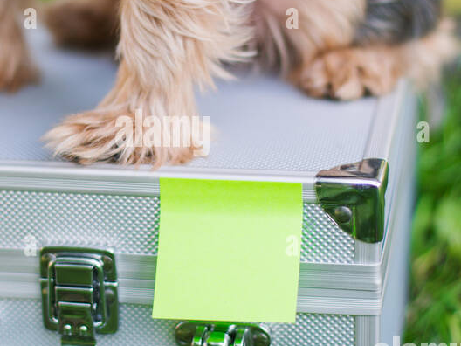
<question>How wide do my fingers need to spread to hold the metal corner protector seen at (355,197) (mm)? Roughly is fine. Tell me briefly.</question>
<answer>Somewhere near 35 millimeters.</answer>
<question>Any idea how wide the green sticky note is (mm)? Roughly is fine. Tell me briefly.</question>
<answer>About 80 millimeters.</answer>
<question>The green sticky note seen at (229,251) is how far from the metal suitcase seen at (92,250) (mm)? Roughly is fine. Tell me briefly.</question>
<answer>Estimated: 75 millimeters.</answer>
